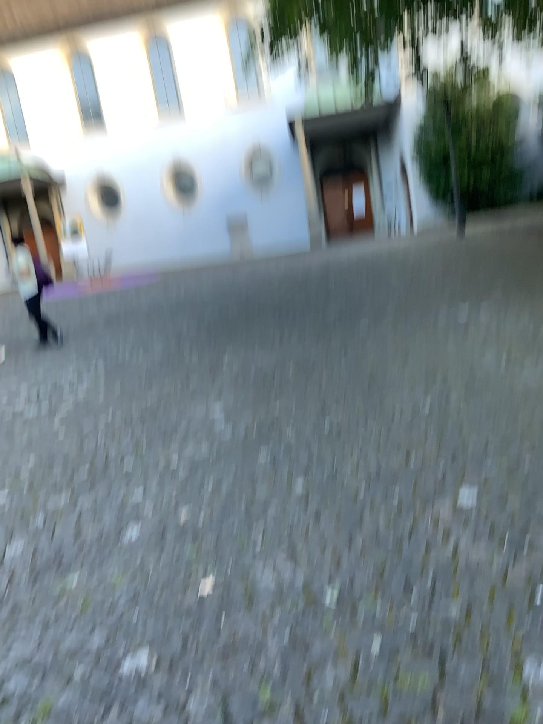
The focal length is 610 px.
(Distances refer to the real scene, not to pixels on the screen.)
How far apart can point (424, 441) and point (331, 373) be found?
126 centimetres

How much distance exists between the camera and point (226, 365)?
457 centimetres

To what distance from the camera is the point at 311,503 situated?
2.41 m

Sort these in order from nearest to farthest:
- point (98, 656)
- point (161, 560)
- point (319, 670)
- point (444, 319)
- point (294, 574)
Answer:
point (319, 670)
point (98, 656)
point (294, 574)
point (161, 560)
point (444, 319)

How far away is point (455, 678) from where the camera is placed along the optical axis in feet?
4.80

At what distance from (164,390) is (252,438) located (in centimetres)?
128

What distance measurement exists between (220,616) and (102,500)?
117cm

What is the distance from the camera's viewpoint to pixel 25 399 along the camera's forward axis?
4676 mm

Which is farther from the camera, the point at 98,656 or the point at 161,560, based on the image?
the point at 161,560

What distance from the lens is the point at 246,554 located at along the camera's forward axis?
2.16 meters

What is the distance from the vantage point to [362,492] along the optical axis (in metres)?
2.41

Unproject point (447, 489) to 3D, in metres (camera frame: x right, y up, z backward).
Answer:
(0.67, -0.51, -2.31)

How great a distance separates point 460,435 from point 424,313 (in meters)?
2.29

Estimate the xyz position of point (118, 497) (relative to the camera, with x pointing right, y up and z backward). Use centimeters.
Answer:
(-71, -67, -283)

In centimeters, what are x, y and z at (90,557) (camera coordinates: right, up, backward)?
(-70, -80, -238)

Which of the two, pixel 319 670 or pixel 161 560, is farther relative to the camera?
pixel 161 560

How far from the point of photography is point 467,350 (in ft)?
12.5

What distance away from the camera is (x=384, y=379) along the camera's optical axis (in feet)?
11.9

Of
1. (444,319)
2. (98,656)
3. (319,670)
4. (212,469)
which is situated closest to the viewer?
(319,670)

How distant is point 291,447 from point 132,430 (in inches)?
45.1

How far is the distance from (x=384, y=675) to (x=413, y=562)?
0.46 metres

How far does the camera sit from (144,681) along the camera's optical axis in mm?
1654
